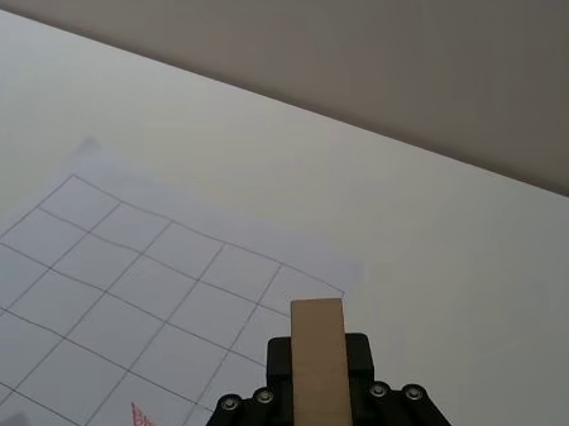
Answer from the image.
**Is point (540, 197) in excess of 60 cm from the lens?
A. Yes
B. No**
B

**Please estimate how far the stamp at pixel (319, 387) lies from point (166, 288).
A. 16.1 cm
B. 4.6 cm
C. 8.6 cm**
A

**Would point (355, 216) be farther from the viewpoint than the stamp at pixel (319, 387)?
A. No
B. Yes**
B

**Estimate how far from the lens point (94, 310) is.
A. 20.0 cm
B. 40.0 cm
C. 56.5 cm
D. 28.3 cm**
D

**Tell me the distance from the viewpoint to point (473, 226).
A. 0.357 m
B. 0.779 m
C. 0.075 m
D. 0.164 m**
A

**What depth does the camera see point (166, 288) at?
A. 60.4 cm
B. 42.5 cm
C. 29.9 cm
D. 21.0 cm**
C

